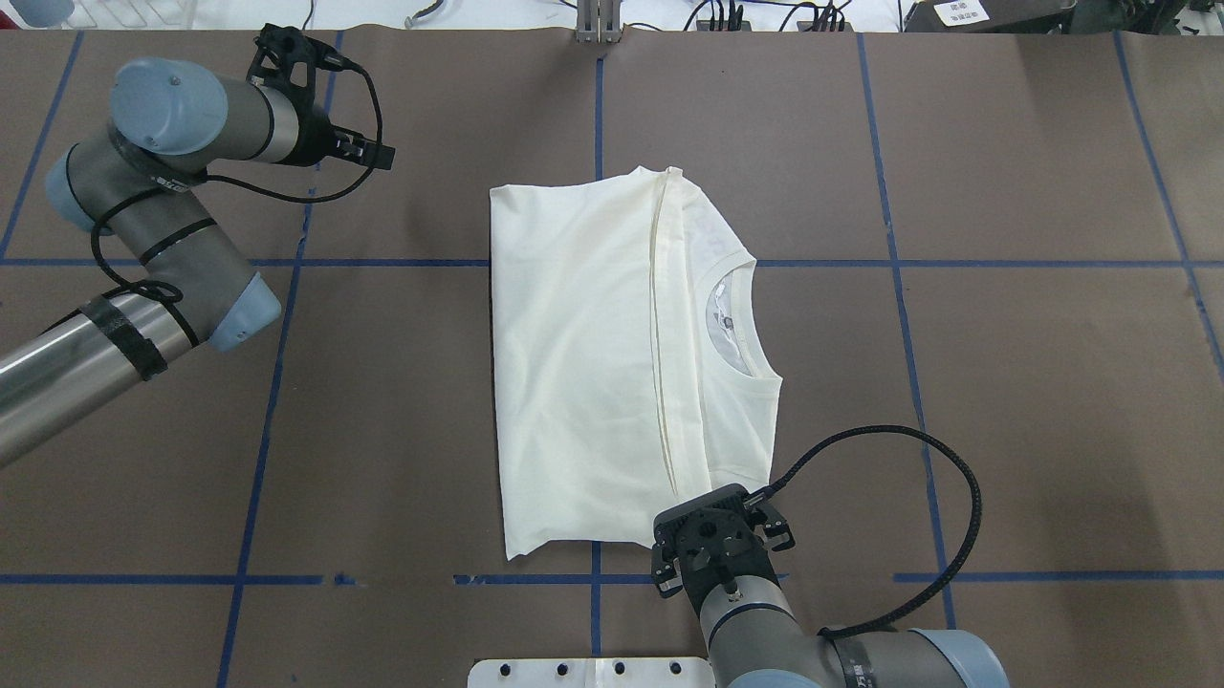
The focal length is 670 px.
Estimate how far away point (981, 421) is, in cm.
82.5
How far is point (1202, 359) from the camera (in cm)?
85.8
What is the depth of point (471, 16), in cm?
118.9
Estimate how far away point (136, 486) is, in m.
0.788
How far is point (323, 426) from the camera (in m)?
0.817
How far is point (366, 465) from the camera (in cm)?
79.9
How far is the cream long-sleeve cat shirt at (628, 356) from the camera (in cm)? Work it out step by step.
Edge pixels: (494, 372), (761, 341)
Actual size ≈ 34.0 cm
Size in the image = √((761 − 494)² + (372 − 341)²) = 269 px
Depth = focal length × actual size ÷ size in the image = 670 × 34.0 ÷ 269 = 84.7 cm
